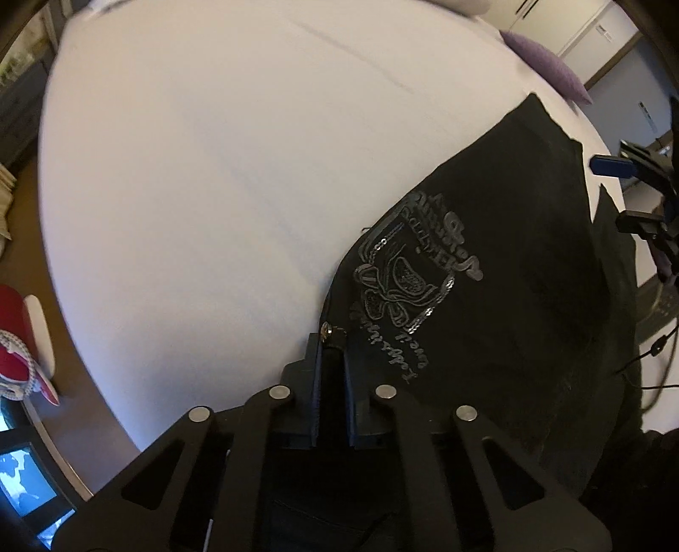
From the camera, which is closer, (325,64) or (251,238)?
(251,238)

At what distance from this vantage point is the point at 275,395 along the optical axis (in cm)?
7.5

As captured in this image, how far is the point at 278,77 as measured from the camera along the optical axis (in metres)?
0.21

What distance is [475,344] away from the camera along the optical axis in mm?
134

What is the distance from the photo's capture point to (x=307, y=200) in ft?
0.58

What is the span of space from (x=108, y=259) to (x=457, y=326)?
231 mm

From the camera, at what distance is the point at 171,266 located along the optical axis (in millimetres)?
144

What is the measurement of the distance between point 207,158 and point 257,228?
0.07 metres

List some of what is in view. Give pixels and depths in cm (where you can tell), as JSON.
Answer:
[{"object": "white bed", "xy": [212, 170], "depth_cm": 16.7}, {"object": "silver sequin emblem", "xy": [416, 272], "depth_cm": 14.1}, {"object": "purple pillow", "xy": [548, 64]}]

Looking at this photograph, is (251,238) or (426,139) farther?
(426,139)

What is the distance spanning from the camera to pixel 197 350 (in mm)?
135

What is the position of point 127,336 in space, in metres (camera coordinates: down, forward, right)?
(0.039, 0.126, -0.130)

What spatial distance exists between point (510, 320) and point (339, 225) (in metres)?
0.14

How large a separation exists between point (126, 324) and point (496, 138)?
351 millimetres

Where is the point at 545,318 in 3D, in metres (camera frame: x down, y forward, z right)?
(0.033, 0.151, 0.164)

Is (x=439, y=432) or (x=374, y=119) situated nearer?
(x=439, y=432)

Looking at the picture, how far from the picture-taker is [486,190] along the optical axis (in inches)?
6.77

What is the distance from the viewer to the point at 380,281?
13.8 cm
